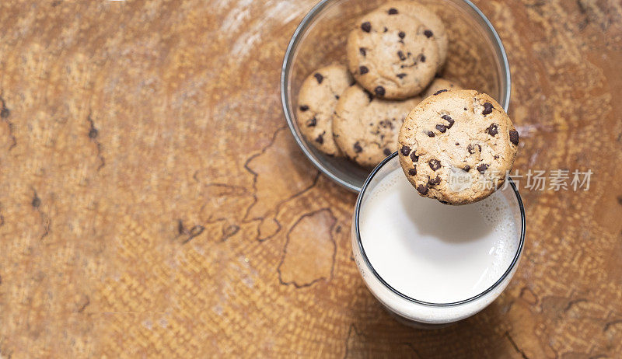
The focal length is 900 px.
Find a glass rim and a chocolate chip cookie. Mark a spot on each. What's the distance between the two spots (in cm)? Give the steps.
Glass rim: at (424, 302), depth: about 42.3 cm
Chocolate chip cookie: at (457, 146), depth: about 41.4 cm
Gap in the image plane: about 7.4 cm
Depth gap = 42.3 - 41.4 = 0.9 cm
Total distance = sqrt(gap in the image plane^2 + depth gap^2) = sqrt(7.4^2 + 0.9^2) = 7.5 cm
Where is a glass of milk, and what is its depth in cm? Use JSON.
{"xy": [434, 249], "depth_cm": 45.0}
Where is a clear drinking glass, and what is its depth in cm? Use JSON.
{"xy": [414, 304], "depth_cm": 43.0}
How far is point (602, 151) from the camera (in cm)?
51.6
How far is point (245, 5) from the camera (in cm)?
53.5
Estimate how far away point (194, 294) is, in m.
0.520
